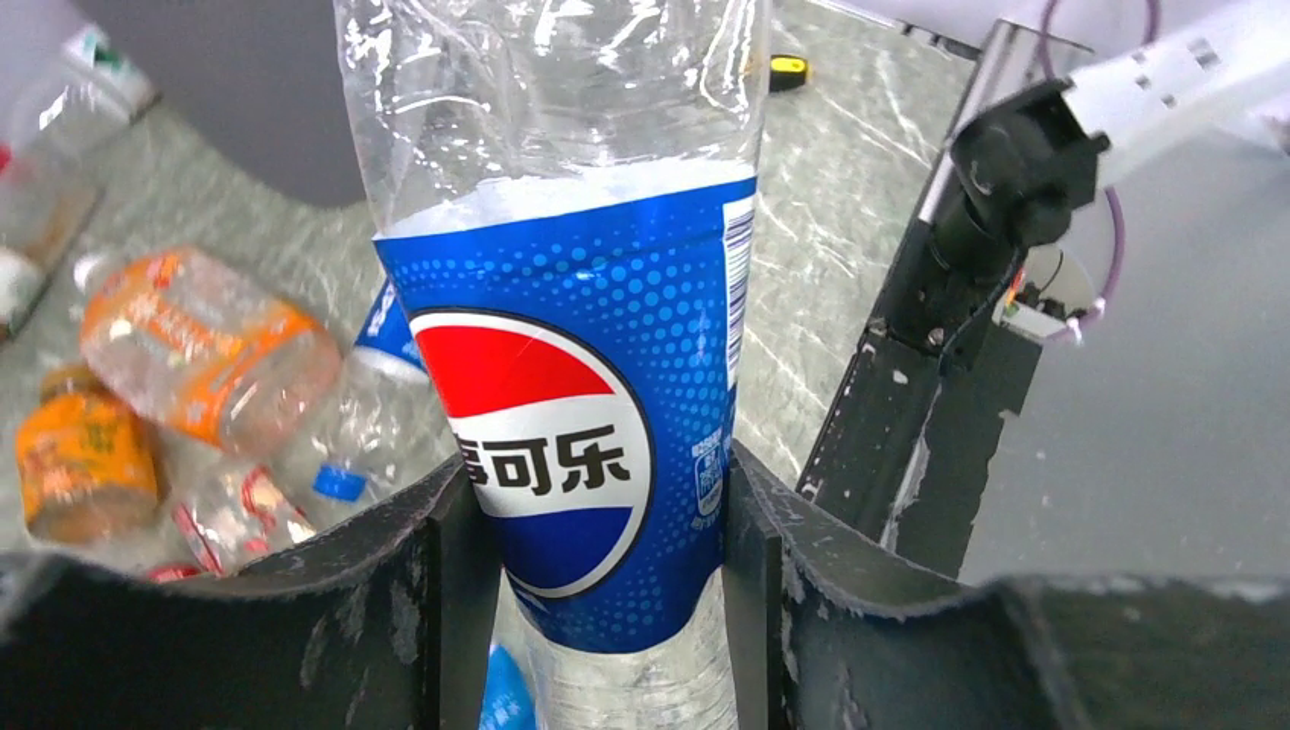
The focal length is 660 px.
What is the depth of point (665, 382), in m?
0.10
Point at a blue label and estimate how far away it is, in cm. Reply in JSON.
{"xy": [575, 311], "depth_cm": 9.4}
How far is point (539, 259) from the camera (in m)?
0.09
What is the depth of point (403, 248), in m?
0.09
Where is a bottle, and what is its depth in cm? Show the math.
Pixel: (207, 353)
Edges: (146, 417), (235, 272)
Size in pixels = √((235 − 146)² + (417 − 272)²) = 170 px
Actual size ≈ 10.7 cm
Distance = focal length × actual size / size in pixels = 660 × 10.7 / 170 = 41.5 cm
